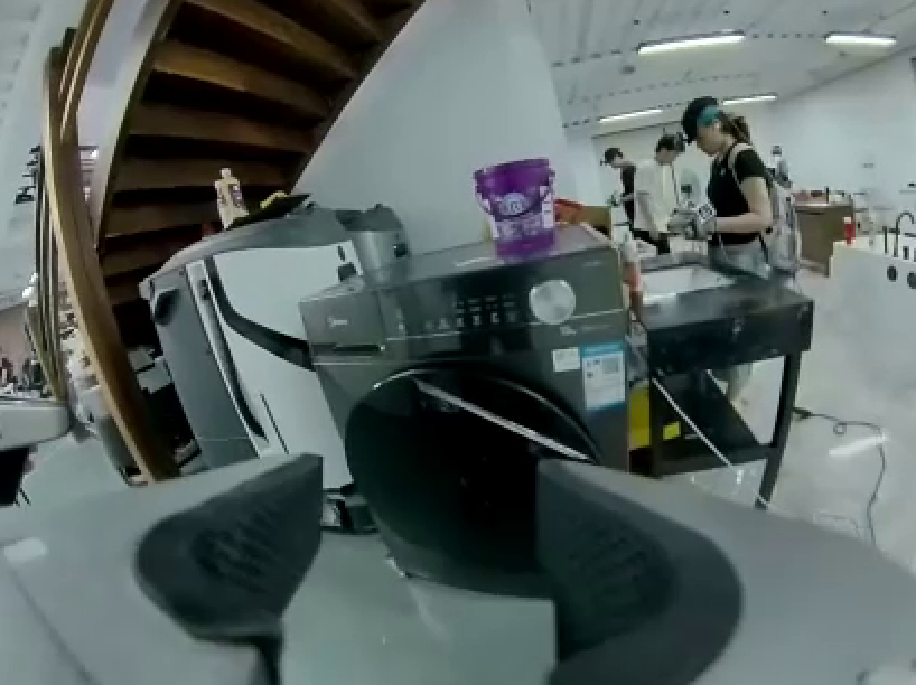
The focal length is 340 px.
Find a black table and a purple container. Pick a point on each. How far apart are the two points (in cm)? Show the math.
Black table: at (731, 325), depth: about 70.3 cm
Purple container: at (513, 202), depth: about 63.7 cm
Gap across the image: about 67.0 cm
Depth gap = 70.3 - 63.7 = 6.6 cm
Distance = sqrt(gap across the image^2 + depth gap^2) = sqrt(67.0^2 + 6.6^2) = 67.3 cm
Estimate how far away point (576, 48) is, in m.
3.068
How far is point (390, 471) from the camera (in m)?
0.621
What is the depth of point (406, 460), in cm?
59.0
